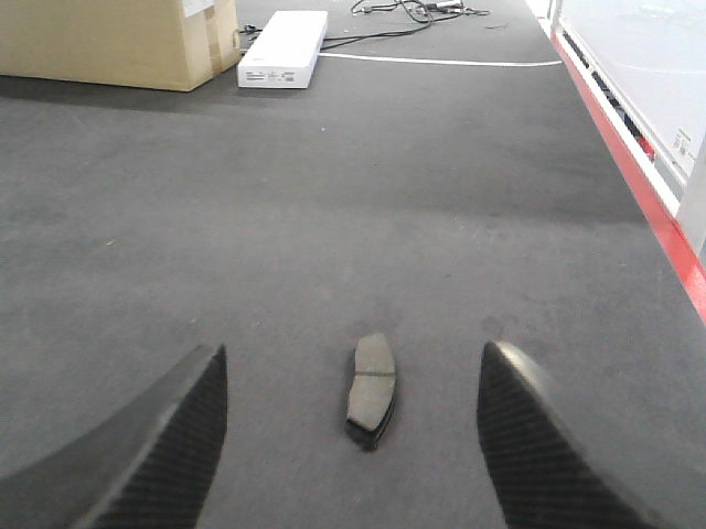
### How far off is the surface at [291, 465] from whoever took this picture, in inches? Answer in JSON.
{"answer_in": 15.0}

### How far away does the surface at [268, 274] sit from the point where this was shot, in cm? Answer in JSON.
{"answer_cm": 56.7}

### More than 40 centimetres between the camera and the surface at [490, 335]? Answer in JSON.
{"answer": true}

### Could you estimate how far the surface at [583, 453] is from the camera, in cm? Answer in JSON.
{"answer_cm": 8.2}

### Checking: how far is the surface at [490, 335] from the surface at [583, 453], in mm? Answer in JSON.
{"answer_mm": 420}

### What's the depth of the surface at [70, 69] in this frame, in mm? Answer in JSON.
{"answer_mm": 1115}

